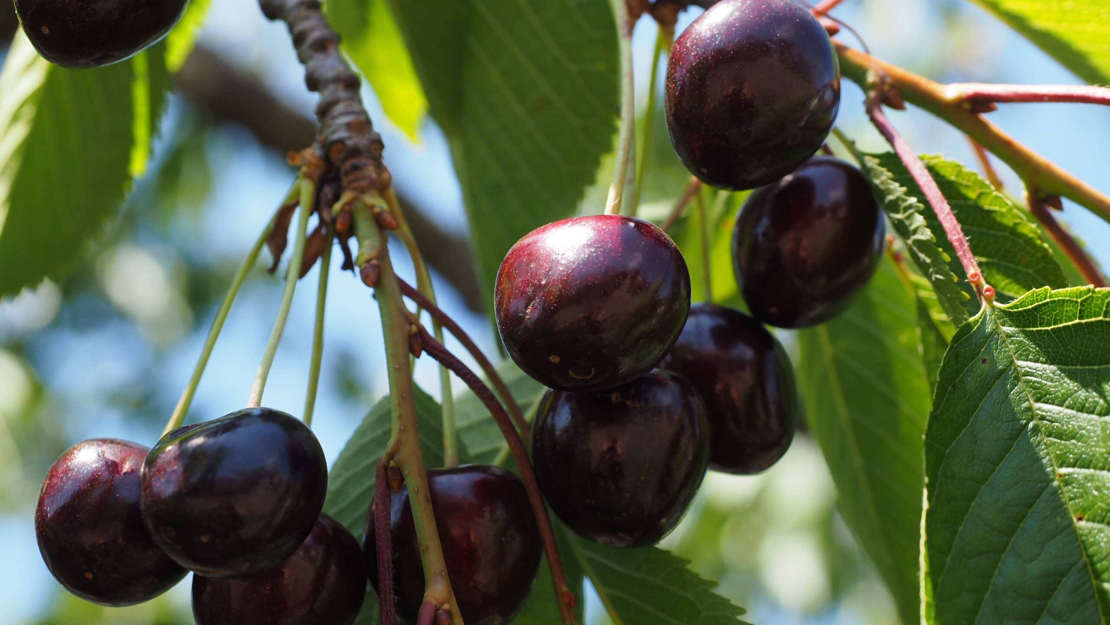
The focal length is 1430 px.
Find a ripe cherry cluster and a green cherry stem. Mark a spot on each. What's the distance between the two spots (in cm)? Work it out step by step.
Ripe cherry cluster: at (203, 524), depth ~ 16.8 cm
Green cherry stem: at (222, 317), depth ~ 20.8 cm
Offset across the image ~ 2.5 cm
Depth offset = 20.8 - 16.8 = 4.0 cm
Straight-line distance = sqrt(offset across the image**2 + depth offset**2) = sqrt(2.5**2 + 4.0**2) = 4.7 cm
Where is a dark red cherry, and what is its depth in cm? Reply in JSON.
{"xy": [592, 301], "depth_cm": 17.0}
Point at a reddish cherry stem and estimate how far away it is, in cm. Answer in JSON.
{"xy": [520, 464], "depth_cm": 18.8}
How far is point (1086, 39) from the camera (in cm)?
23.2
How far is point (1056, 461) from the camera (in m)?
0.174
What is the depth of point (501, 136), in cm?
27.0
